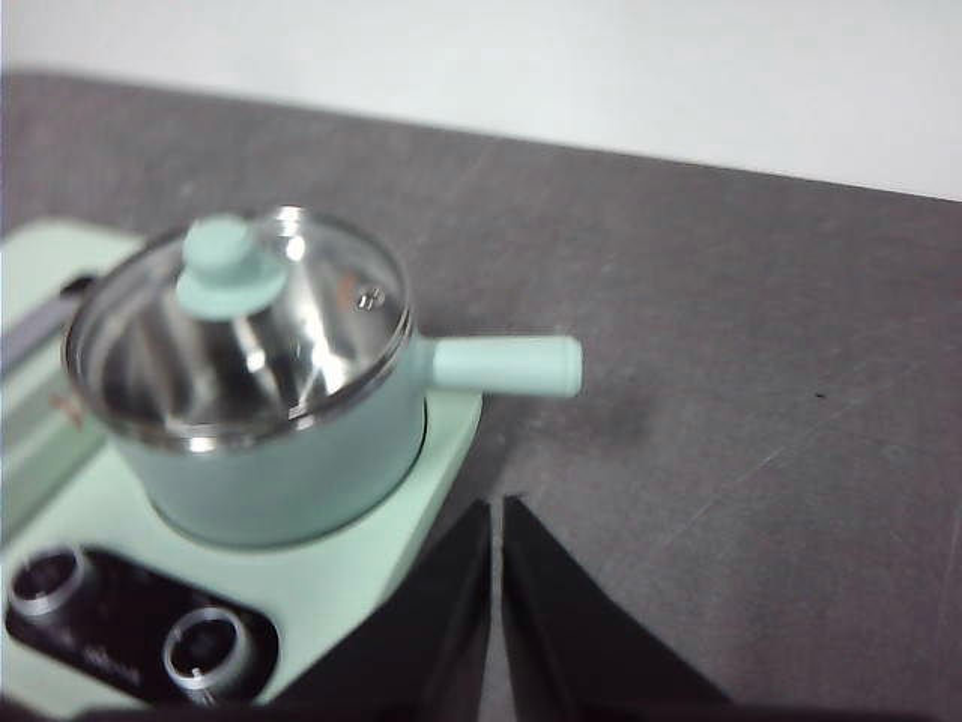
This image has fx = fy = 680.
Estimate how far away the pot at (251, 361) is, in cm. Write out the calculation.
Real span: about 14.8 cm
Edge pixels: (244, 219), (394, 485)
Apparent span = sqrt((394 - 244)^2 + (485 - 219)^2) = 305 px
Distance = focal length * real span / apparent span = 680 * 14.8 / 305 = 33.0 cm
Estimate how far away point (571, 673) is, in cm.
7.1
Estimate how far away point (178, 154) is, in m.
0.732
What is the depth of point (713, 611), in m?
0.366
